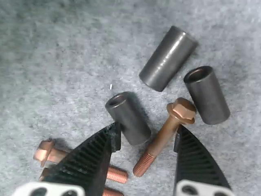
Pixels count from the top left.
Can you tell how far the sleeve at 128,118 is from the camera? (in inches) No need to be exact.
5 in

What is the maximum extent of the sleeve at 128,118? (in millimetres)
38 mm

